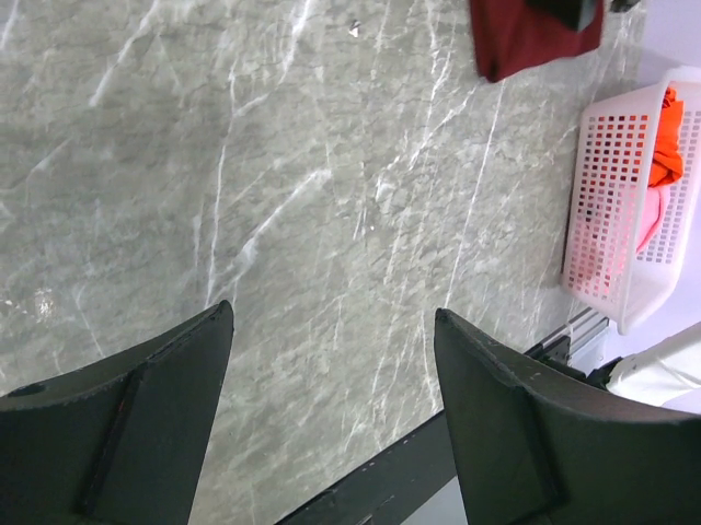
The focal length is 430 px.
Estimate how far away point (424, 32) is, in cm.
37.3
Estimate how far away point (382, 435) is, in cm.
46.6
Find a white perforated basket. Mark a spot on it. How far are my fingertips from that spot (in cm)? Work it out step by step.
Where the fingertips would meet: at (331, 316), depth: about 14.9 cm
White perforated basket: at (624, 283), depth: about 56.7 cm
Forward = object depth - fingertip depth = 56.7 - 14.9 = 41.8 cm
Right of the fingertips: about 37.5 cm
Down from the fingertips: about 0.7 cm
Total distance = sqrt(forward^2 + right^2 + down^2) = sqrt(41.8^2 + 37.5^2 + 0.7^2) = 56.2 cm
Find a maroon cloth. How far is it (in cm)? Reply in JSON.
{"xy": [519, 37], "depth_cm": 44.1}
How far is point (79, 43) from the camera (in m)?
0.222
